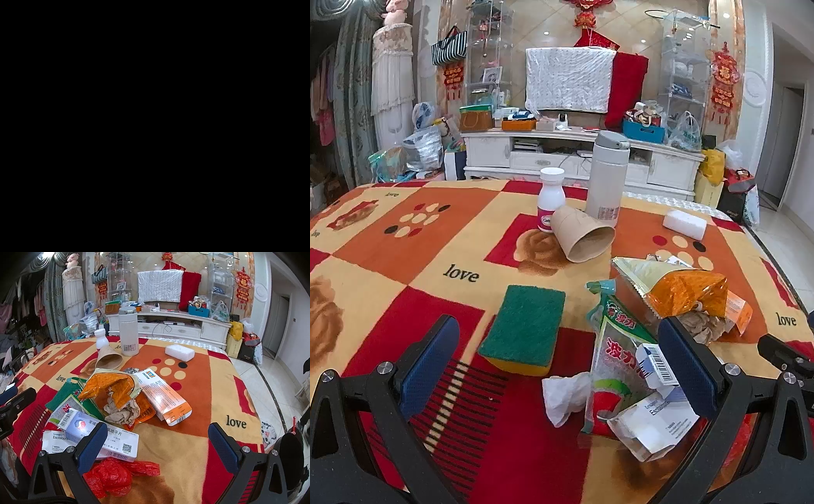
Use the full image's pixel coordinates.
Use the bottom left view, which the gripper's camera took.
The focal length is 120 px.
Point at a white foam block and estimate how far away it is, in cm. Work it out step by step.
Pixel: (179, 352)
Edges: (165, 347), (193, 357)
Size in pixels = sqrt((193 - 165)**2 + (357 - 347)**2) = 30 px
Actual size ~ 9.9 cm
Distance = focal length * actual size / size in pixels = 120 * 9.9 / 30 = 39.6 cm
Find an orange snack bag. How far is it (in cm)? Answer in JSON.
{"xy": [114, 387], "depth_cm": 17.0}
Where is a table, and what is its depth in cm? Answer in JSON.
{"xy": [193, 445], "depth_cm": 18.2}
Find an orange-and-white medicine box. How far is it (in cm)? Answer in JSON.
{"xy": [164, 397], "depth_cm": 22.7}
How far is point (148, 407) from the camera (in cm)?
22.0
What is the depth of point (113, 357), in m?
0.366
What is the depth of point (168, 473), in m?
0.149
